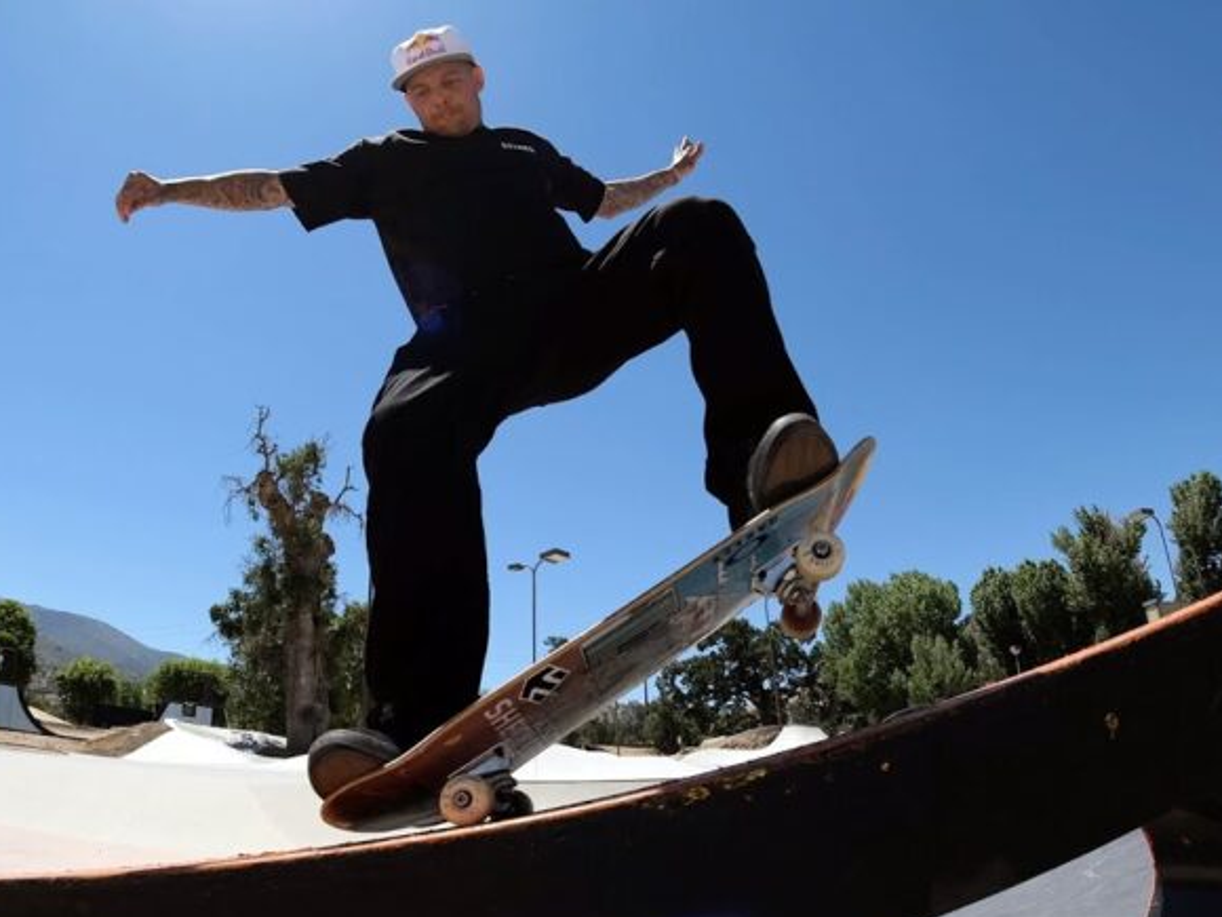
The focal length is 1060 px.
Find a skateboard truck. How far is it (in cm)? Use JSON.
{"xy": [805, 582], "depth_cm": 138.3}
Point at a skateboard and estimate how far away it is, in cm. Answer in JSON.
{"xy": [609, 667], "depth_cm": 141.4}
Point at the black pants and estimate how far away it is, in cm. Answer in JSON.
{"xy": [521, 376], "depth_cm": 166.3}
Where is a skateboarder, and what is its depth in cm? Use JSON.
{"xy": [515, 350], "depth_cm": 164.3}
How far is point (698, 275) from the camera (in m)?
1.53
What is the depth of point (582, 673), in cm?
140.0
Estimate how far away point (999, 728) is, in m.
0.85
